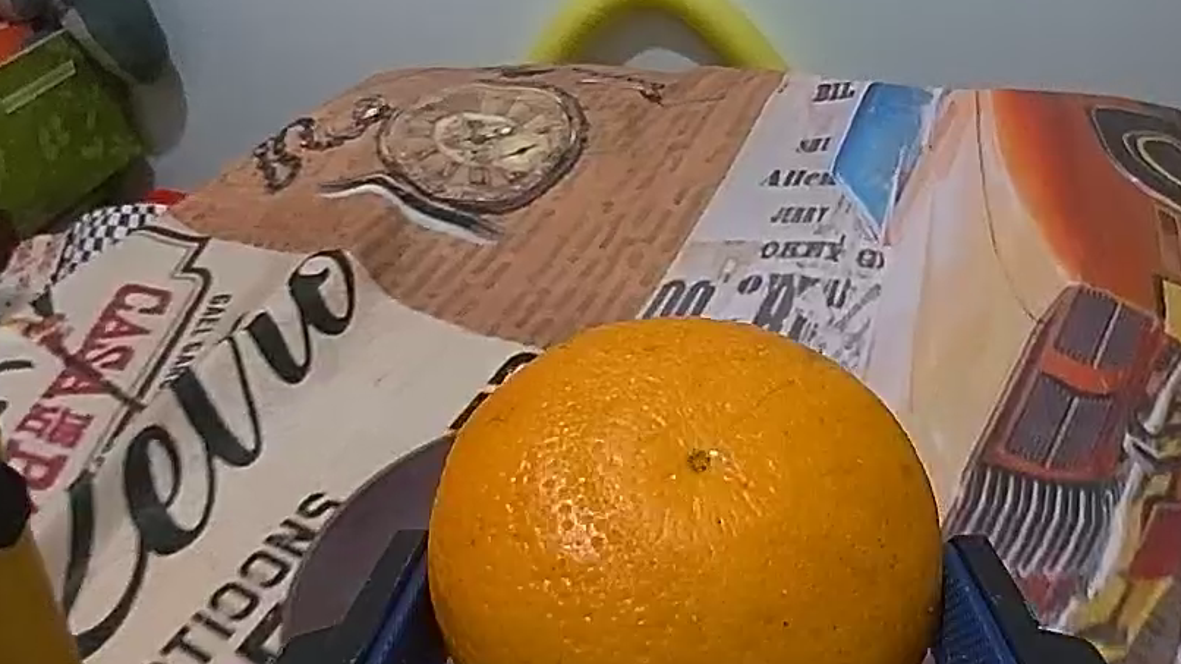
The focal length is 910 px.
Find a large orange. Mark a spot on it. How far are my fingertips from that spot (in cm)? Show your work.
Where the fingertips would meet: at (692, 578), depth ≈ 12.9 cm
Large orange: at (682, 551), depth ≈ 8.7 cm
Ahead = object depth - fingertip depth = 8.7 - 12.9 = -4.2 cm
Right of the fingertips ≈ -0.1 cm
Down from the fingertips ≈ -1.5 cm
Distance = √(ahead² + right² + down²) = √((-4.2)² + (-0.1)² + (-1.5)²) = 4.5 cm
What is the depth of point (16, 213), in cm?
118.3
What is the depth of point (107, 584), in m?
0.30
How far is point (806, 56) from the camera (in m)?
1.28
